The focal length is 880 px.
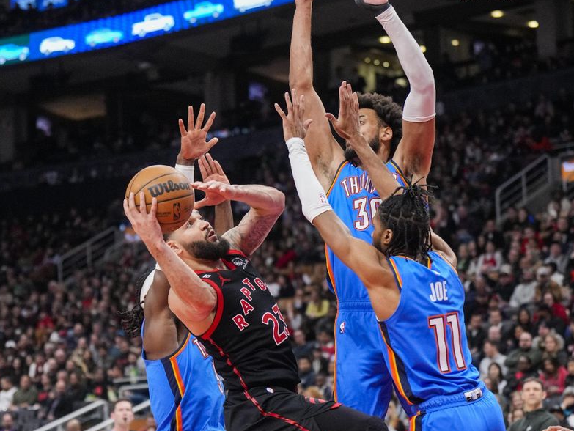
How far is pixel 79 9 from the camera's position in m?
23.2

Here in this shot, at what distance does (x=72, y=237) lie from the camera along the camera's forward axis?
24815 millimetres

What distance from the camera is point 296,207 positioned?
20.0 metres

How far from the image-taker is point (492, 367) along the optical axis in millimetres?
10365

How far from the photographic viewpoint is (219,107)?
84.1 feet

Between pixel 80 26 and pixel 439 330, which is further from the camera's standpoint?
pixel 80 26

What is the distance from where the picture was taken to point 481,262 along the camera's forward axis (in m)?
14.2

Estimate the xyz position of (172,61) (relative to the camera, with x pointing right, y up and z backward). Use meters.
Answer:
(-3.24, 4.37, -25.00)

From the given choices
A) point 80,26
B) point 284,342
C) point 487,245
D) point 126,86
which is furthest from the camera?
point 126,86

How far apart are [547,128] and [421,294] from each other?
15.0 meters

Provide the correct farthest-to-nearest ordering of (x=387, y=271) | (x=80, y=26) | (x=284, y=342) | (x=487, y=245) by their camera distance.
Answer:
1. (x=80, y=26)
2. (x=487, y=245)
3. (x=284, y=342)
4. (x=387, y=271)

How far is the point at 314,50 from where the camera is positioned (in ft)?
80.8

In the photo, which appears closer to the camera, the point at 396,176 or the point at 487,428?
the point at 487,428

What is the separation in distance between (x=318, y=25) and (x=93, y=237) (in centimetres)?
842

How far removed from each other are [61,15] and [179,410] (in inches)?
785

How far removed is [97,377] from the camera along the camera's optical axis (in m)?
15.0

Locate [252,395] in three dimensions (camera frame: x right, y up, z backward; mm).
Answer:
(-178, -930, -4562)

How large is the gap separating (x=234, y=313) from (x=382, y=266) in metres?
0.99

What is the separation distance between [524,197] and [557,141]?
170cm

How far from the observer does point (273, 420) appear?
14.7ft

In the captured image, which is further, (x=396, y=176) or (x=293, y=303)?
(x=293, y=303)

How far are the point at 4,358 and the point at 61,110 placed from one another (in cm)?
1486

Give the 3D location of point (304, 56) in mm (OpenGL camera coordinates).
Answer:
(105, 950, -5262)
